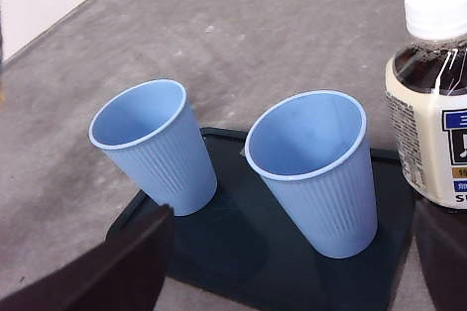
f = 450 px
The axial distance from the jaws to the tray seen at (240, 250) is 7.6 inches.
To aim directly at the tray, the end effector must shift, in its own camera frame, down.
In the left-right direction, the tray is displaced from the claw by 1.7 inches left.
